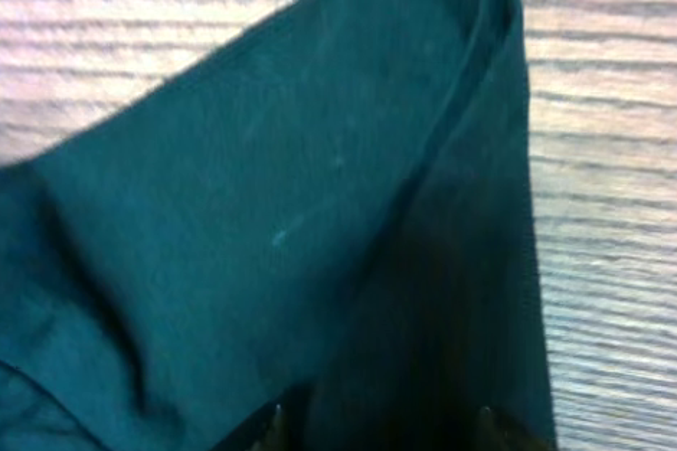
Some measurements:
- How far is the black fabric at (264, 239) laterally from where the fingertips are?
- Left by 0.028 m
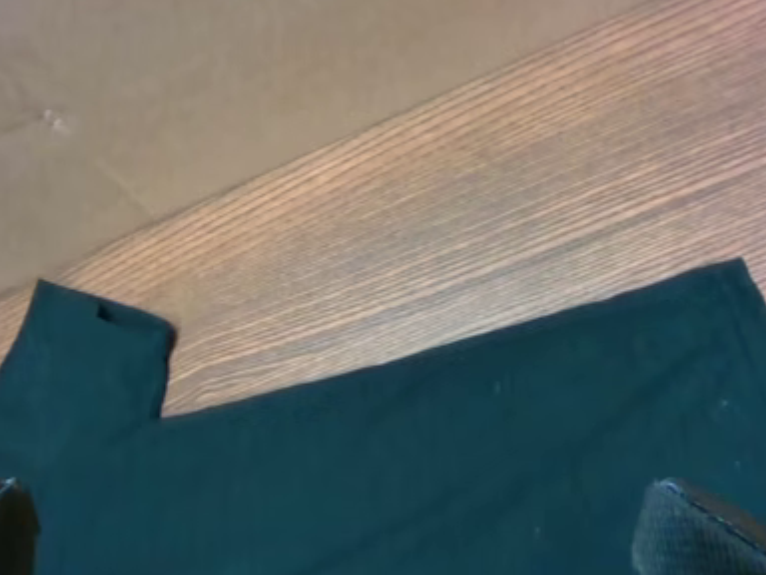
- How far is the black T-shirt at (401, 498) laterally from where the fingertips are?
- Right by 0.036 m
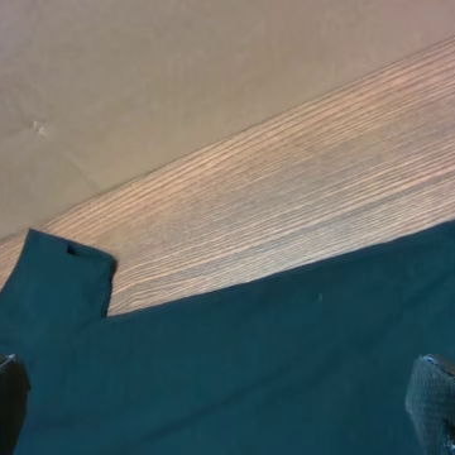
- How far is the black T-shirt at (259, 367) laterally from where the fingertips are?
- Right by 0.036 m
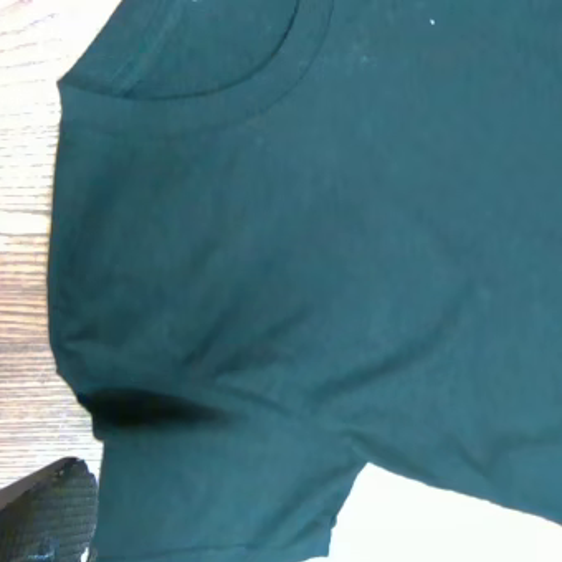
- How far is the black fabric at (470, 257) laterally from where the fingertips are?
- Right by 0.077 m
